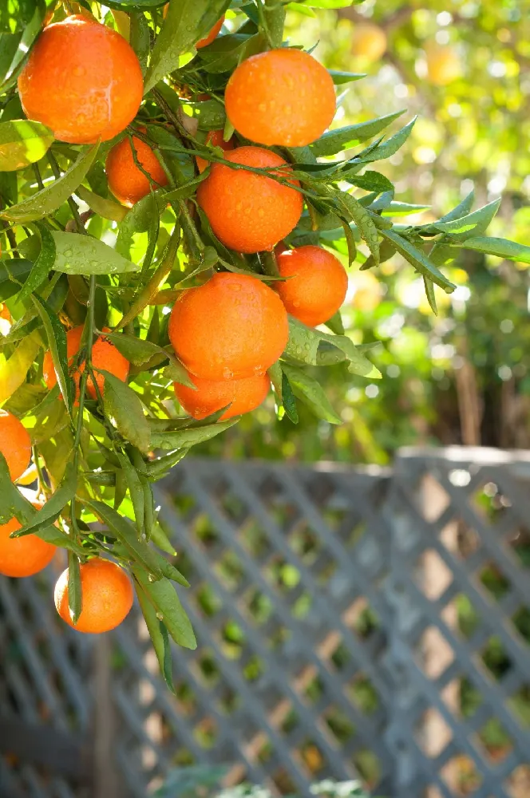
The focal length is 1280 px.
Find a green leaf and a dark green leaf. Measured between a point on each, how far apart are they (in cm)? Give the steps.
Green leaf: pixel (56, 349), depth ≈ 71.0 cm
Dark green leaf: pixel (126, 411), depth ≈ 73.5 cm
Gap in the image plane ≈ 5.0 cm
Depth gap = 73.5 - 71.0 = 2.5 cm
Total distance = √(gap in the image plane² + depth gap²) = √(5.0² + 2.5²) = 5.6 cm
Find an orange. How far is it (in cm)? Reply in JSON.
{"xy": [82, 81], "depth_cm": 68.1}
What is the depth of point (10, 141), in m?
0.688
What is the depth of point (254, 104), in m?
0.694
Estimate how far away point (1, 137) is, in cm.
68.4
